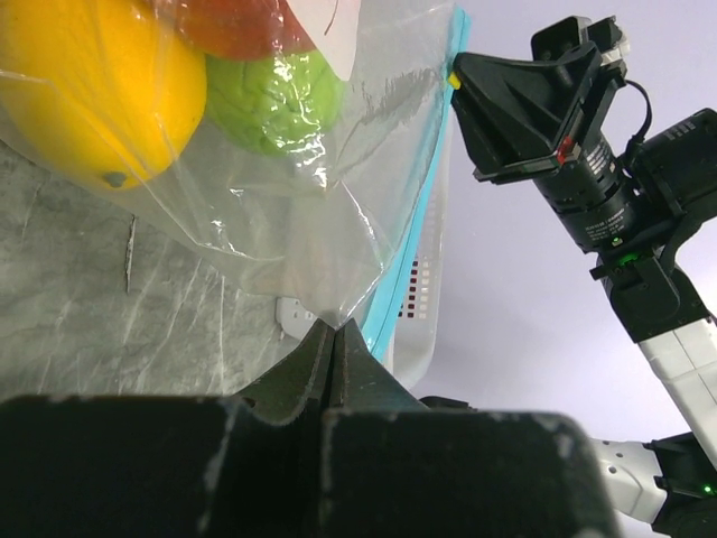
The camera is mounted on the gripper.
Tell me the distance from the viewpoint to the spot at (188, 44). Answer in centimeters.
About 12.8 centimeters.
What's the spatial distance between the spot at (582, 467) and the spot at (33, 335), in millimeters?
About 197 millimeters.
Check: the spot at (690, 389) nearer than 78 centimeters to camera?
Yes.
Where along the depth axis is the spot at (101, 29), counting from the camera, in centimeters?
About 11.2 centimeters.
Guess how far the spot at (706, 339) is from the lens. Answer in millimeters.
About 345 millimeters.
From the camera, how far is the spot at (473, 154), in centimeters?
About 30.8 centimeters.
